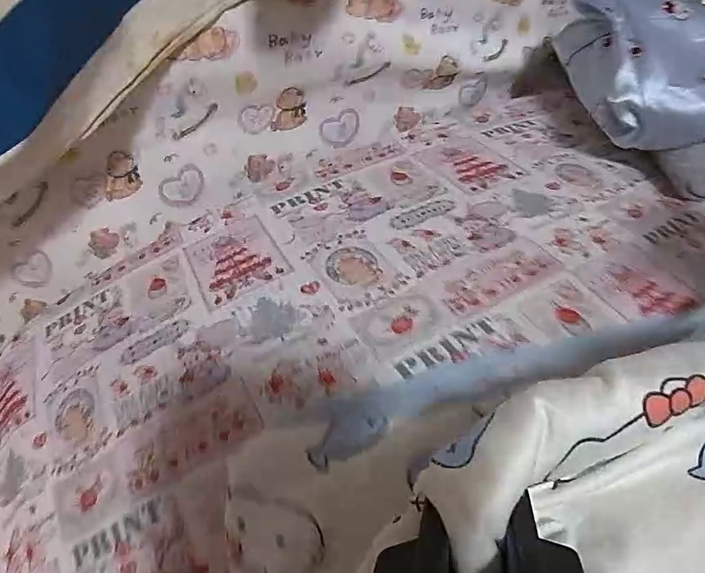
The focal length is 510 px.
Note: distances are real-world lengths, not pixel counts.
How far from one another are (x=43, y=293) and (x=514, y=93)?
1.424ft

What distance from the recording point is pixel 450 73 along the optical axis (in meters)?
0.401

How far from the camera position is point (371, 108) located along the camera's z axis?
0.400 metres

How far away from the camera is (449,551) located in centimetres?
8.8

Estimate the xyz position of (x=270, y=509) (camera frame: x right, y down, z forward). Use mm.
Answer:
(-35, 84, 182)

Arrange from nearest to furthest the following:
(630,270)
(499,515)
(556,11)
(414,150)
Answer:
(499,515)
(630,270)
(414,150)
(556,11)

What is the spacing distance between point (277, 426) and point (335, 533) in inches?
2.35

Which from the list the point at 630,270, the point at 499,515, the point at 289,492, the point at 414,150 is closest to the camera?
the point at 499,515

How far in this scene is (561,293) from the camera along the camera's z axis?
0.242 metres

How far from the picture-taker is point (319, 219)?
1.052 feet

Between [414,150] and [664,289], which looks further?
[414,150]

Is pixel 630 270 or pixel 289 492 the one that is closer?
pixel 289 492

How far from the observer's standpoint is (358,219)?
12.38 inches

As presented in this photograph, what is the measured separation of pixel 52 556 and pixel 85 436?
0.064 metres

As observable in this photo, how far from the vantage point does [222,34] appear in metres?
0.300

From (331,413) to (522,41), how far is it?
1.274 ft

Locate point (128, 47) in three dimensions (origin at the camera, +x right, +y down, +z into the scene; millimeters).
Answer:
(-141, -146, 259)

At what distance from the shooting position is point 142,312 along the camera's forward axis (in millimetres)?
286

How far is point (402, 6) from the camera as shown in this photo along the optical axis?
0.353m

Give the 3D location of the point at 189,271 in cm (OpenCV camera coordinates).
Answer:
(-10.2, -1.2, 30.4)

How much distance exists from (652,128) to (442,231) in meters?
0.160

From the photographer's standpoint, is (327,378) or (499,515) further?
(327,378)

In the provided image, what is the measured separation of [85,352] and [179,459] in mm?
112
